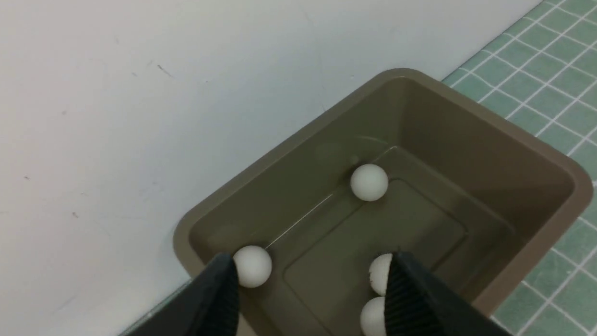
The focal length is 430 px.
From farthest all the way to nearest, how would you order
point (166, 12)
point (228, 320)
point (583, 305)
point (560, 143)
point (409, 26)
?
1. point (560, 143)
2. point (409, 26)
3. point (583, 305)
4. point (166, 12)
5. point (228, 320)

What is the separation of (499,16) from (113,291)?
0.561m

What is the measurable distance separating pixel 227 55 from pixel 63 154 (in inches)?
5.00

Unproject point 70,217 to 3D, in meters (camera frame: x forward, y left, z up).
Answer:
(0.310, 0.162, -0.035)

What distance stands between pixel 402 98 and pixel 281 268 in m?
0.223

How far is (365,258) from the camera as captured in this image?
1.454 ft

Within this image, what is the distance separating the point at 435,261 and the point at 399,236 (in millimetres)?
43

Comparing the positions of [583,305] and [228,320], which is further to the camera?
[583,305]

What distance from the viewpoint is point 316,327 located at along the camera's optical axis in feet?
1.333

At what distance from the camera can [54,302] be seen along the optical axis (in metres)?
0.351

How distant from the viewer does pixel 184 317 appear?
0.083 metres

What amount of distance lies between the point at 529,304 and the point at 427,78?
23.9cm

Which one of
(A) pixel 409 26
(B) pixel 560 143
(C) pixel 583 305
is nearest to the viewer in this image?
(C) pixel 583 305

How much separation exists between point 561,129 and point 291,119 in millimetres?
329

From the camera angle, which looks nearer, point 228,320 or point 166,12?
point 228,320

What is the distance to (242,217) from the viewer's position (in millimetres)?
412

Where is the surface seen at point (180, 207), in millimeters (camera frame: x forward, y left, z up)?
(383, 104, -35)

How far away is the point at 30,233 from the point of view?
29.7 centimetres

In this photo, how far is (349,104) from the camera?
0.437 m

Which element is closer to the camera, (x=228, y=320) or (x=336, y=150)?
(x=228, y=320)

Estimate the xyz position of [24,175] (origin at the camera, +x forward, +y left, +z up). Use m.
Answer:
(0.268, 0.168, -0.005)

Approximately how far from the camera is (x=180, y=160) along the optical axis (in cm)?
34.8

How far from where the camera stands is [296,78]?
38.0cm
